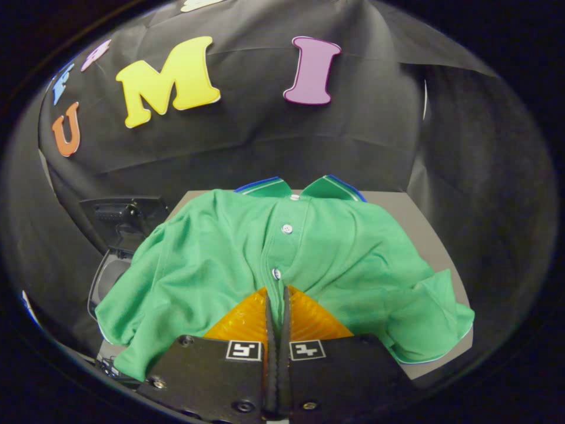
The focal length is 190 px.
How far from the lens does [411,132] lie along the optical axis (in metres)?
0.469

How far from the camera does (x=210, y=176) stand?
0.641 metres

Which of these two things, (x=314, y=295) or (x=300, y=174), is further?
(x=300, y=174)

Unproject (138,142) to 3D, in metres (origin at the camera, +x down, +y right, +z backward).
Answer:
(-0.295, -0.525, -0.490)

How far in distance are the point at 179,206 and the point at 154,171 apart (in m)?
0.486

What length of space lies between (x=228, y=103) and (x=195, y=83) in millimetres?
136

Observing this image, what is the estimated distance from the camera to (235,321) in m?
0.086

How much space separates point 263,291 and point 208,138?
0.572 metres

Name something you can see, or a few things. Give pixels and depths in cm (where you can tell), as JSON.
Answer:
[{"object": "green polo shirt", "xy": [228, 259], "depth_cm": 15.3}, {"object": "dark washing machine", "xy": [112, 264]}, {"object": "grey worktop", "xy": [427, 227], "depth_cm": 22.2}, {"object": "black cloth wall", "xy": [263, 141], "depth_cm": 56.2}]

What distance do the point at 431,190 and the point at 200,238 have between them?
1.969 feet

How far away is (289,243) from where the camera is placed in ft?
0.529

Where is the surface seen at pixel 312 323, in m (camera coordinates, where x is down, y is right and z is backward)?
(0.070, 0.017, -0.087)

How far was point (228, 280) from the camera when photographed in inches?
5.42

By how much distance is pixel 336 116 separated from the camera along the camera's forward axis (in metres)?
0.492

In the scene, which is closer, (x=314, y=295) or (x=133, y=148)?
(x=314, y=295)

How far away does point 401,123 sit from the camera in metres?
0.455

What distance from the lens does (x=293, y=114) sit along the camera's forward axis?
49.7cm

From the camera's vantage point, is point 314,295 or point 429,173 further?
point 429,173
